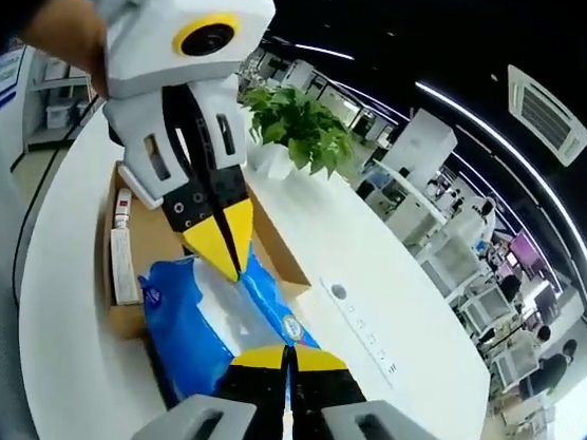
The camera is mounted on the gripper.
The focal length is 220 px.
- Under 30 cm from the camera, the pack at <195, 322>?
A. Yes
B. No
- A
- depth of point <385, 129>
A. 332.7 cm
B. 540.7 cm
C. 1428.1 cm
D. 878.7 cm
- B
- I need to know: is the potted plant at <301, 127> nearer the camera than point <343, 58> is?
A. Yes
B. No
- A
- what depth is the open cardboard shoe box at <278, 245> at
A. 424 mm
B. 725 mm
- A
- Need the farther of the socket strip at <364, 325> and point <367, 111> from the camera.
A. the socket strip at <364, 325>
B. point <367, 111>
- B
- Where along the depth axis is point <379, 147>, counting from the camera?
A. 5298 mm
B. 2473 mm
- A
